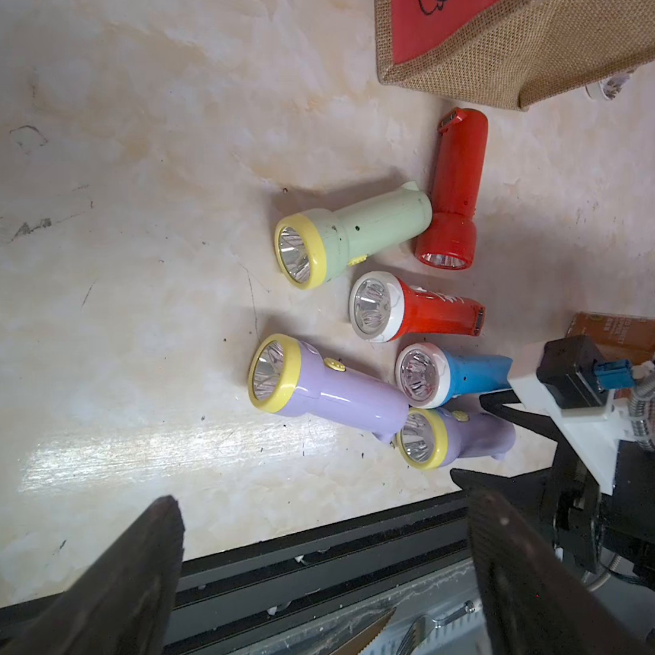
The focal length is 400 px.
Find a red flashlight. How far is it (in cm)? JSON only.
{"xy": [445, 244], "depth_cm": 30.5}
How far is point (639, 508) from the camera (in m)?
0.25
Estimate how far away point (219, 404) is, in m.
0.26
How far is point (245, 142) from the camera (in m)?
0.26
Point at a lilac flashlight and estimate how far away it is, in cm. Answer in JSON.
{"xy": [299, 382], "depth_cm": 23.4}
